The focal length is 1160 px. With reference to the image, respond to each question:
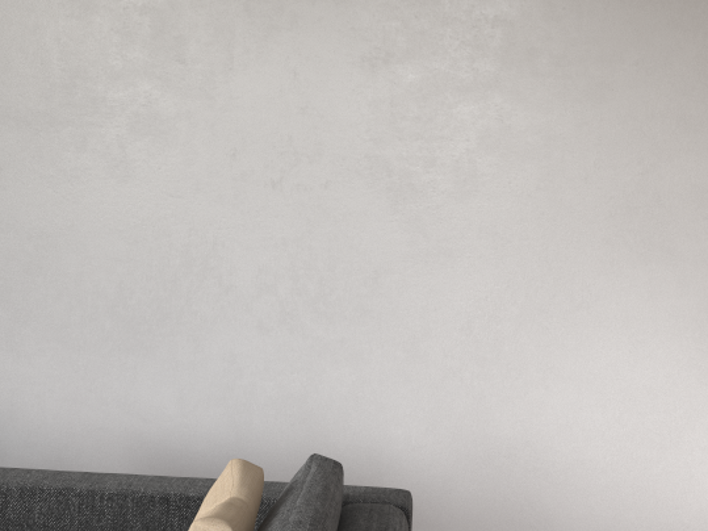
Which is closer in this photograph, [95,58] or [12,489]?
[12,489]

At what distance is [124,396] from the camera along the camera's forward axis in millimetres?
4315

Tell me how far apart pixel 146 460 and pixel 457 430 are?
3.76ft

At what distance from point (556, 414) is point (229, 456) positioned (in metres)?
1.20

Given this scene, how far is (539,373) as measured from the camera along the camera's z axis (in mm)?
4206

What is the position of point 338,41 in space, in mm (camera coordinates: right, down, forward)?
(-56, -808, 4176)

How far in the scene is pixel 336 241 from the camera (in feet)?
13.9

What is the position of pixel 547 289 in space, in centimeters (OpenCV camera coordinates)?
(70, 9, 418)

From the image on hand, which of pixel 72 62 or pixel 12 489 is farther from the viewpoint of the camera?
pixel 72 62

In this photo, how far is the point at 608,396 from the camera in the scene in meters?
4.19

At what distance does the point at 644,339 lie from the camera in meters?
4.17

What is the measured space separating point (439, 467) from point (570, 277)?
2.74 feet

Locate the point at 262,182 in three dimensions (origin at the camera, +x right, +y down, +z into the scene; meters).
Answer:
(-0.33, -0.30, 4.23)

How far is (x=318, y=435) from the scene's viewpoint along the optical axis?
4.28 meters

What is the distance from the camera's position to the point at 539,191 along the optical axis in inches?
164

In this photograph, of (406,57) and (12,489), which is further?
(406,57)

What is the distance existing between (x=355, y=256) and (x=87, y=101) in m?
1.13

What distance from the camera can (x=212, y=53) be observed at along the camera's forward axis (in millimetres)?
4211

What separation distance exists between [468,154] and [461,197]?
158 mm

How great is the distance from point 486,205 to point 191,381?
4.11ft

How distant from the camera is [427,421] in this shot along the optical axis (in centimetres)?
425
